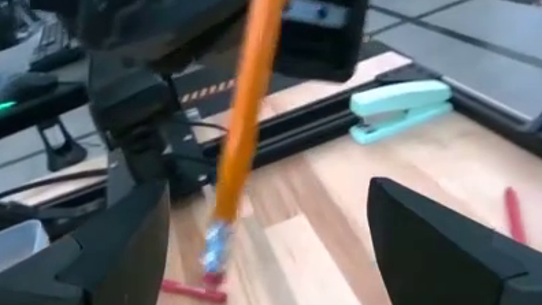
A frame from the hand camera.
viewer distance to point (156,107) (centimeters): 47.0
viewer distance to point (444,200) (centimeters): 43.5
viewer distance to the green stapler at (401,104) (centimeters): 53.1
viewer distance to point (169,162) (centimeters): 51.5
viewer distance to point (466,281) (centimeters): 7.6
viewer distance to point (457,136) (centimeters): 50.9
point (266,118) depth estimate (centimeters): 61.5
distance camera to point (351,209) (centimeters): 45.1
